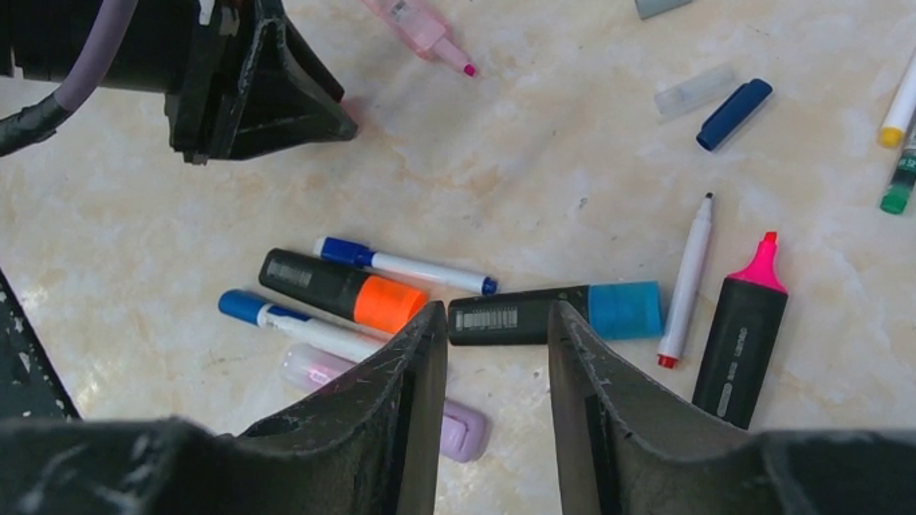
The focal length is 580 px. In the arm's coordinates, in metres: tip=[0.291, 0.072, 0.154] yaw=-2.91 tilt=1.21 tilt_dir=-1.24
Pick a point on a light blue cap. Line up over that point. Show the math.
Light blue cap: pixel (625, 318)
Spot straight below the gripper: (583, 371)
Gap right in the picture: about 0.023 m
Gap up in the picture: about 0.021 m
Picture right, in the arm's axes = (cos(yaw), sin(yaw)) = (cos(-2.91), sin(-2.91)) = (-0.973, -0.230)
Picture up, in the arm's axes = (-sin(yaw), cos(yaw)) = (0.230, -0.973)
Move = gap right * picture right + gap up * picture up = 0.023 * (-0.973, -0.230) + 0.021 * (0.230, -0.973) = (-0.018, -0.026) m
New position = tip + move = (0.291, 0.072) + (-0.018, -0.026) = (0.273, 0.046) m
Length of the move = sqrt((-0.018)^2 + (-0.026)^2) = 0.032 m
Lined up to begin with (within 0.02 m)? 0.032 >= 0.02, so no
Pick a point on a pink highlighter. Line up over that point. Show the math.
Pink highlighter: pixel (416, 23)
Spot straight below the gripper: (583, 371)
Gap right in the picture: about -0.091 m
Gap up in the picture: about 0.207 m
Picture right, in the arm's axes = (cos(yaw), sin(yaw)) = (cos(-2.91), sin(-2.91)) = (-0.973, -0.230)
Picture up, in the arm's axes = (-sin(yaw), cos(yaw)) = (0.230, -0.973)
Move = gap right * picture right + gap up * picture up = -0.091 * (-0.973, -0.230) + 0.207 * (0.230, -0.973) = (0.136, -0.180) m
New position = tip + move = (0.291, 0.072) + (0.136, -0.180) = (0.427, -0.108) m
Length of the move = sqrt(0.136^2 + (-0.180)^2) = 0.226 m
Lined up to begin with (within 0.02 m)? 0.226 >= 0.02, so no
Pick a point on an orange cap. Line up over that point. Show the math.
Orange cap: pixel (389, 302)
Spot straight below the gripper: (583, 371)
Gap right in the picture: about -0.098 m
Gap up in the picture: about 0.037 m
Picture right, in the arm's axes = (cos(yaw), sin(yaw)) = (cos(-2.91), sin(-2.91)) = (-0.973, -0.230)
Picture up, in the arm's axes = (-sin(yaw), cos(yaw)) = (0.230, -0.973)
Move = gap right * picture right + gap up * picture up = -0.098 * (-0.973, -0.230) + 0.037 * (0.230, -0.973) = (0.104, -0.013) m
New position = tip + move = (0.291, 0.072) + (0.104, -0.013) = (0.395, 0.059) m
Length of the move = sqrt(0.104^2 + (-0.013)^2) = 0.105 m
Lined up to begin with (within 0.02 m)? 0.105 >= 0.02, so no
